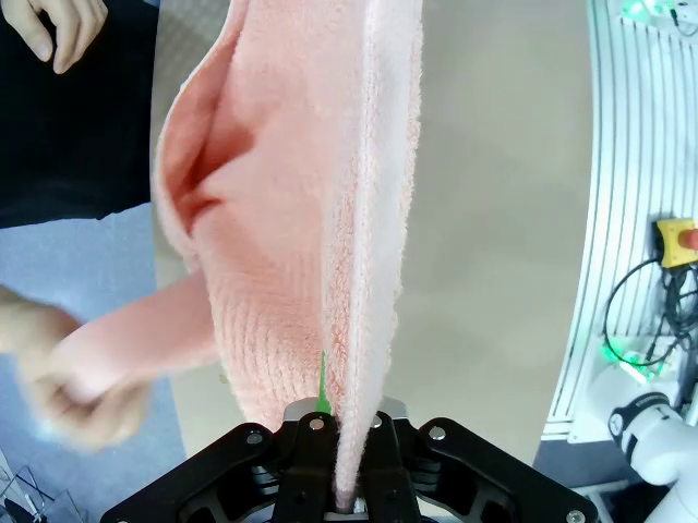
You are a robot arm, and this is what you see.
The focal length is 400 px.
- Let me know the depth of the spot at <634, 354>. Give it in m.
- 0.610 meters
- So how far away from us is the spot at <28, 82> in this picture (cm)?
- 28.9 centimeters
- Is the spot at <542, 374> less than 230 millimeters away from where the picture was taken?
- no
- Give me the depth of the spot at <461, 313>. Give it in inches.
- 19.7 inches
